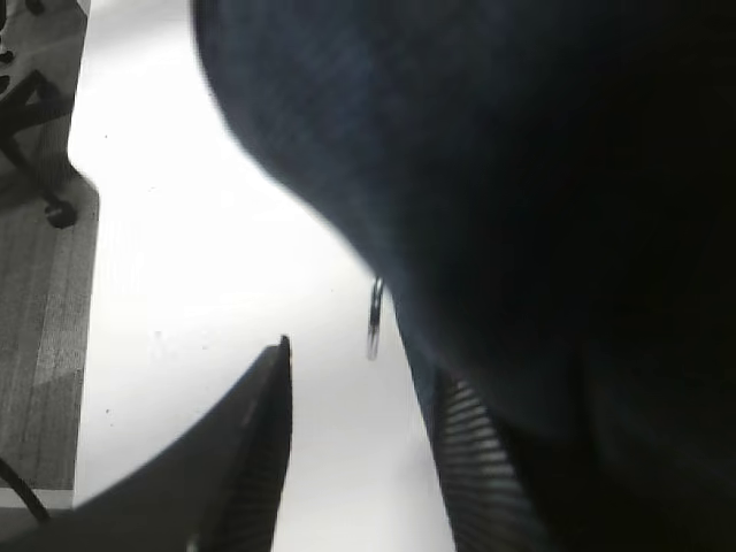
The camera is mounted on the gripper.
Is the distance from the camera to point (101, 501) smaller than the distance from the camera to point (52, 37)? Yes or no? -> yes
From the camera's point of view, is point (560, 445) or point (8, 346) farther away? -> point (8, 346)
What depth does the camera see point (255, 496) at? -> about 8.3cm
Where along the depth axis is point (408, 481), counting from the camera? -> about 17.1cm
How far is point (18, 186) from where the picture was taken? -> about 194.3cm
What distance separates point (8, 346) from point (52, 37)? -> about 149.7cm
